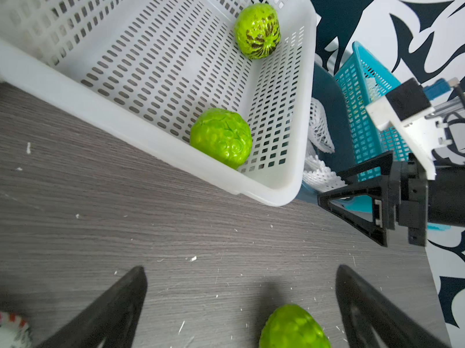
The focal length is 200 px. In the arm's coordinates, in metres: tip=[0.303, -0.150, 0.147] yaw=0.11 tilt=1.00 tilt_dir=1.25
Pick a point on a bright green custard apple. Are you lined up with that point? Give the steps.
Bright green custard apple: pixel (256, 27)
Spot straight below the gripper: (165, 266)
Error right in the picture ≈ 0.071 m
Error up in the picture ≈ 0.303 m
Picture right, in the arm's axes = (cos(yaw), sin(yaw)) = (cos(0.11), sin(0.11)) = (0.994, 0.110)
Picture up, in the arm's axes = (-sin(yaw), cos(yaw)) = (-0.110, 0.994)
Move = error right × picture right + error up × picture up = 0.071 × (0.994, 0.110) + 0.303 × (-0.110, 0.994) = (0.037, 0.309) m
Goal = tip + move = (0.303, -0.150) + (0.037, 0.309) = (0.340, 0.159) m
Distance to move = √(0.037² + 0.309²) = 0.311 m
Lined up (within 0.02 m)? 0.311 ≥ 0.02, so no
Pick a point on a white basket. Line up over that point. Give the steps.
White basket: pixel (145, 62)
Spot straight below the gripper: (165, 266)
Error right in the picture ≈ -0.057 m
Error up in the picture ≈ 0.219 m
Picture right, in the arm's axes = (cos(yaw), sin(yaw)) = (cos(0.11), sin(0.11)) = (0.994, 0.110)
Picture up, in the arm's axes = (-sin(yaw), cos(yaw)) = (-0.110, 0.994)
Move = error right × picture right + error up × picture up = -0.057 × (0.994, 0.110) + 0.219 × (-0.110, 0.994) = (-0.081, 0.211) m
Goal = tip + move = (0.303, -0.150) + (-0.081, 0.211) = (0.222, 0.061) m
Distance to move = √((-0.081)² + 0.211²) = 0.226 m
Already lined up (within 0.02 m)? 0.226 ≥ 0.02, so no
